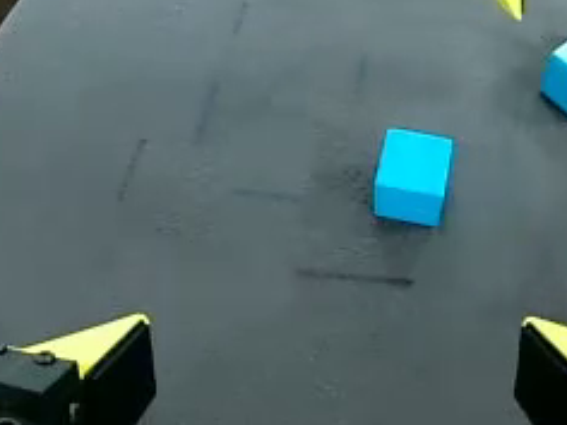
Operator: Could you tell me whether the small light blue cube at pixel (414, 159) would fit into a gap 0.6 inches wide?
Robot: no
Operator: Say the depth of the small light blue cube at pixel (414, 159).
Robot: approximately 21.8 centimeters
